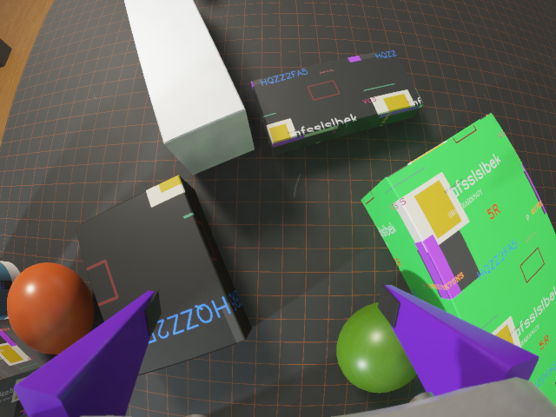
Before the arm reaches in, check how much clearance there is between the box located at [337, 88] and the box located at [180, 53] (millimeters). 12
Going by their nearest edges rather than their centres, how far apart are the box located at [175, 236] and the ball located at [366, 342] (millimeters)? 54
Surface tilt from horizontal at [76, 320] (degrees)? 74
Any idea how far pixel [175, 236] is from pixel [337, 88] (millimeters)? 149
